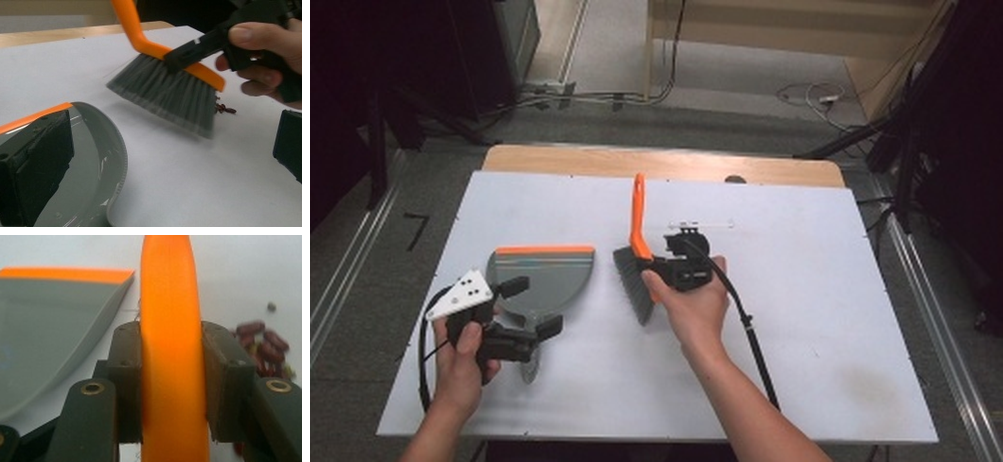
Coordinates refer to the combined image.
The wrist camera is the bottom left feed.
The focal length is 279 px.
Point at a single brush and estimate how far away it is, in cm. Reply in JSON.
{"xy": [172, 348], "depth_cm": 8.4}
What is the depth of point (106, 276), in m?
0.23
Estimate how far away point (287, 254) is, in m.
0.18
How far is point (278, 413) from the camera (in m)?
0.06
